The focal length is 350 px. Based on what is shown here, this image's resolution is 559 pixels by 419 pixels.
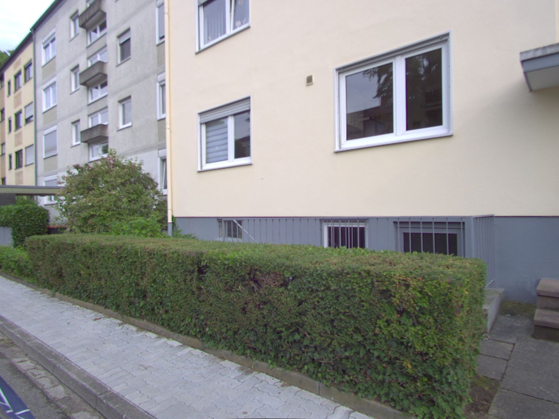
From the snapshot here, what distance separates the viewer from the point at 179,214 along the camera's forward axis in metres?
8.64

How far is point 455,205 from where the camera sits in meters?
4.72

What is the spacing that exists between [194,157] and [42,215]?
6170mm

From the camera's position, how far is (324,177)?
19.6 feet

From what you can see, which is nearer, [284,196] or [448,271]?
[284,196]

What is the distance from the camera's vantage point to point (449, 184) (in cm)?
476

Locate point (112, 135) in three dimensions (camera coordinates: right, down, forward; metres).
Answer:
(-7.39, -3.18, 15.22)

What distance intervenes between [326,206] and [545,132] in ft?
9.98

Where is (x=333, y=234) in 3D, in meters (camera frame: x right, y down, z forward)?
(0.89, 0.39, 5.75)

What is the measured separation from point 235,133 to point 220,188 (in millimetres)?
1219

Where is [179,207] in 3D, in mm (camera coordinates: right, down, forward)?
(-2512, -54, 8715)

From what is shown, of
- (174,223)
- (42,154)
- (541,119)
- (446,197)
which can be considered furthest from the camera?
(42,154)

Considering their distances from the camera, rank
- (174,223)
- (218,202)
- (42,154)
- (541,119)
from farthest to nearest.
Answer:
(42,154), (174,223), (218,202), (541,119)

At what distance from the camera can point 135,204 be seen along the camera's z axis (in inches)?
357

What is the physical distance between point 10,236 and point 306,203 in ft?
32.0

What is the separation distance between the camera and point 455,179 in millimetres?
4735

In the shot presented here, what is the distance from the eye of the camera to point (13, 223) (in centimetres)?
1034

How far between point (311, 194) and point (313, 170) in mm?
404

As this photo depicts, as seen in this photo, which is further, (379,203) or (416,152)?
(379,203)

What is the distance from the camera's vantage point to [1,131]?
28.0 meters

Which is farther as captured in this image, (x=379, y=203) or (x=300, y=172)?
(x=300, y=172)

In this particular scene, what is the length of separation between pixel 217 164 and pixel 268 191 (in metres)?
1.73

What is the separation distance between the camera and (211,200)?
7.87 meters
